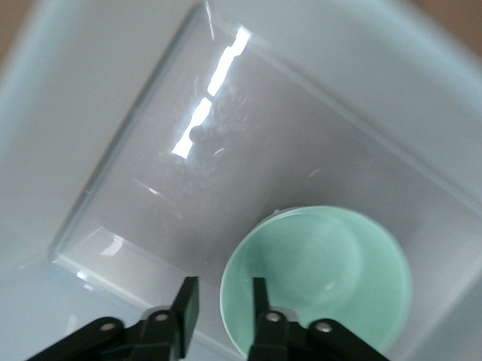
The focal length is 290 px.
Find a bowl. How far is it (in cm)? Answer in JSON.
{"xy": [331, 279], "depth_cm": 22.8}
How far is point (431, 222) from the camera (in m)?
0.23
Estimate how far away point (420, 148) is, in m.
0.21
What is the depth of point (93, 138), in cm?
20.8
